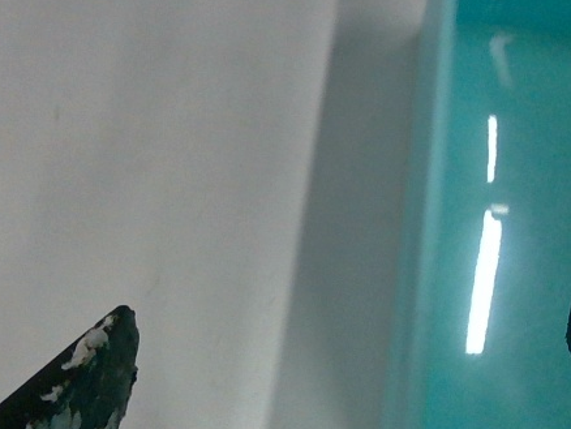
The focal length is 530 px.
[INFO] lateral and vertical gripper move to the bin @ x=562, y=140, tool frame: right: 10.1 centimeters, down: 2.0 centimeters
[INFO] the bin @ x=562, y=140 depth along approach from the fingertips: 13.4 centimeters
